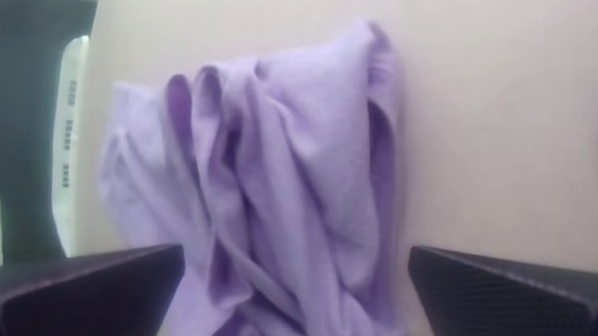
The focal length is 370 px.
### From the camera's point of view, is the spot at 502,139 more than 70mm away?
Yes

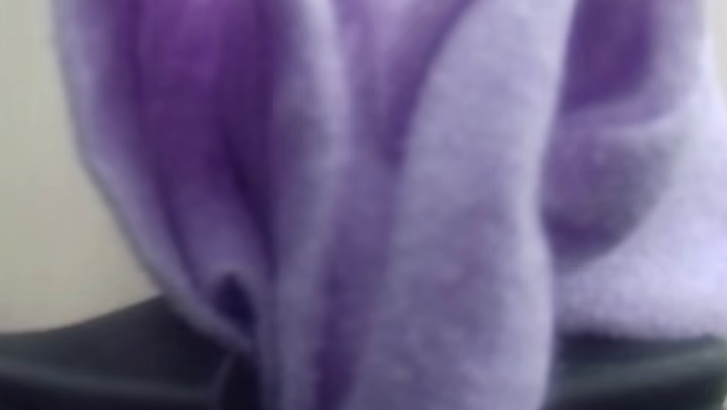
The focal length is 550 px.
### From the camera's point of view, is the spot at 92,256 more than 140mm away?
Yes

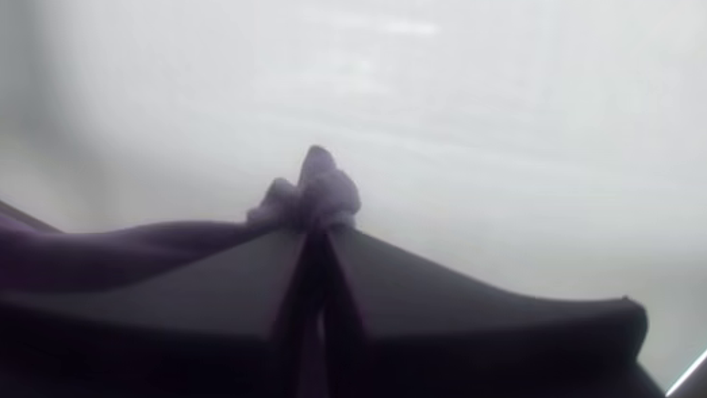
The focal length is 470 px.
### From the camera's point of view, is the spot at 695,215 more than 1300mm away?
No

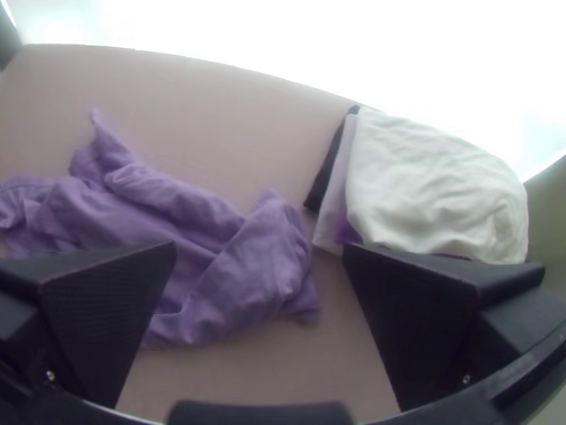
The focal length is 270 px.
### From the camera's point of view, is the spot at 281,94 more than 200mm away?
Yes

